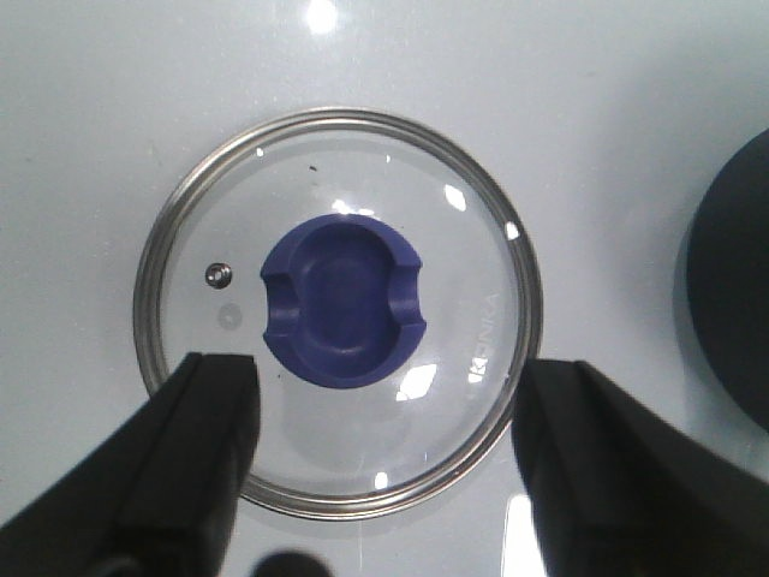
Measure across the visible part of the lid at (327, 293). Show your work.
True size ~ 17.7 cm
Opposite edges: (206, 159), (478, 459)
Apparent size = sqrt((478 - 206)**2 + (459 - 159)**2) = 405 px
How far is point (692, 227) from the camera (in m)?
0.28
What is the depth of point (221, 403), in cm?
9.4
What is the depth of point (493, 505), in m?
0.25
